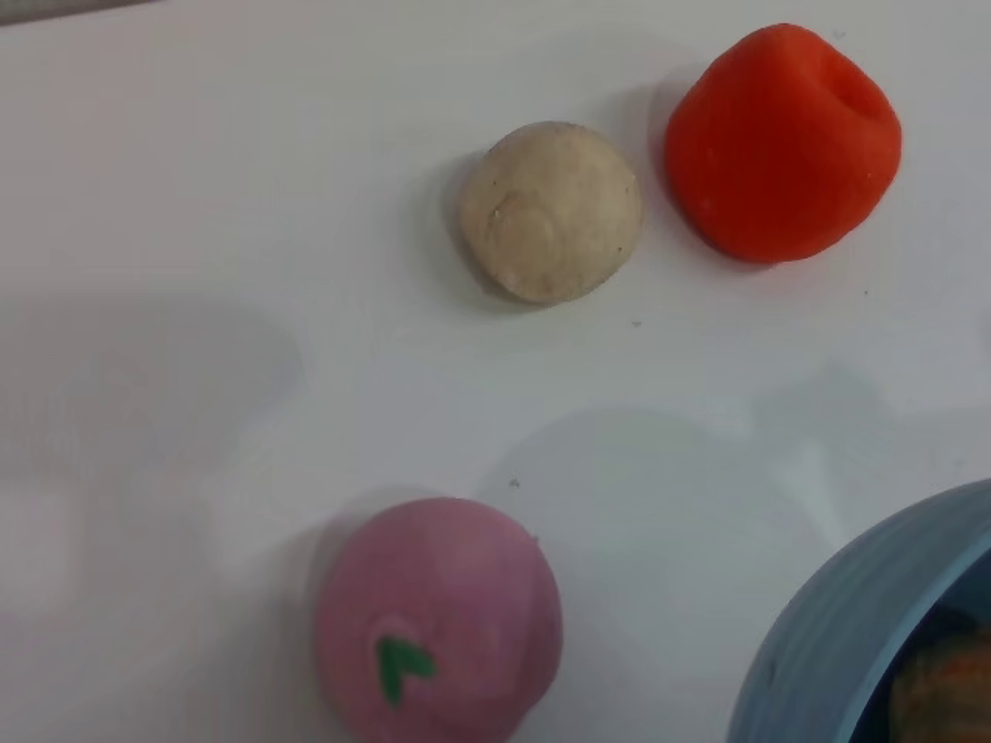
Input: Would it be accurate to say the red fruit at pixel (787, 140) is farther from the camera than the pink fruit at pixel (438, 624)?
Output: Yes.
Input: Which way in the image would the beige ball need to slide to cover the red fruit at pixel (787, 140), right or left?
Output: Right.
Input: Numbering them 1 and 2 from the right in this photo, which gets number 1, the pink fruit at pixel (438, 624) or the red fruit at pixel (787, 140)?
Output: The red fruit.
Input: If the red fruit at pixel (787, 140) and the pink fruit at pixel (438, 624) swapped places, would the red fruit at pixel (787, 140) end up closer to the camera than it is now?
Output: Yes.
